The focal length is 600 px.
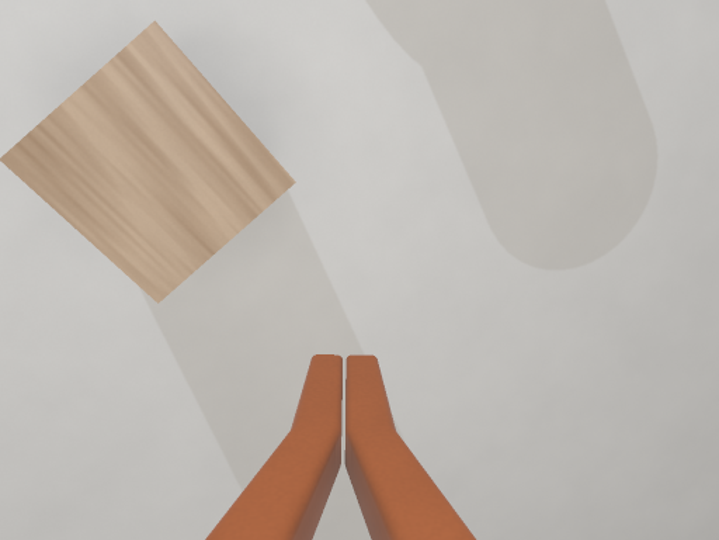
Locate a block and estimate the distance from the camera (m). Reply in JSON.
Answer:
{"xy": [150, 165], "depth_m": 0.180}

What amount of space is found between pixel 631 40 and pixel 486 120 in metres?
0.083

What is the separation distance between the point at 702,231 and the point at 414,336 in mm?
177

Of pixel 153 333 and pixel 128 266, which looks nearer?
pixel 128 266

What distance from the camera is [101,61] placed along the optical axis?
0.789ft

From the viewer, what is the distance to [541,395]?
0.345 metres

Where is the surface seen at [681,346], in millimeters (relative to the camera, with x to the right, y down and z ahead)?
(194, 46, 359)

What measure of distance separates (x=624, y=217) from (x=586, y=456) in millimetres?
150

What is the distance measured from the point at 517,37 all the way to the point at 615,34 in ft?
0.172

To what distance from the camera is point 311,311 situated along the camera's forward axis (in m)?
0.295

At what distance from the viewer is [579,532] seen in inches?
15.17

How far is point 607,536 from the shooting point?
1.288ft

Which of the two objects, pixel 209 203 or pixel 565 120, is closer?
pixel 209 203

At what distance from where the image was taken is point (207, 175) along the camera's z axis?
0.185 m

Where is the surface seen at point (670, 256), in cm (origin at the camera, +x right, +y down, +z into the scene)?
(17.6, -0.8, 33.7)

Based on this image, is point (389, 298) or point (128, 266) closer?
point (128, 266)

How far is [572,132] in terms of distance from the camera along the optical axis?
300mm

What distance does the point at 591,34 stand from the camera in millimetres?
287
